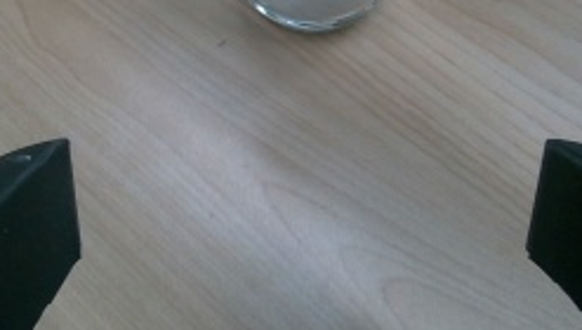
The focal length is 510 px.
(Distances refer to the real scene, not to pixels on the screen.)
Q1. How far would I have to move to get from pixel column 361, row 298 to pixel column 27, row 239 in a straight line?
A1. Approximately 10.1 centimeters.

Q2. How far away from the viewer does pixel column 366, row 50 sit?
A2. Approximately 19.2 centimeters.

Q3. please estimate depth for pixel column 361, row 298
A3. Approximately 15.0 centimeters.

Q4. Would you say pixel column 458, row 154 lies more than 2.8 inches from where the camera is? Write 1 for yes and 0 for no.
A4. 1

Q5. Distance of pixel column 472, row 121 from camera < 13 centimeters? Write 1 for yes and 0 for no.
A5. 0

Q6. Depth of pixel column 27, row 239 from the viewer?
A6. Approximately 7.1 centimeters.

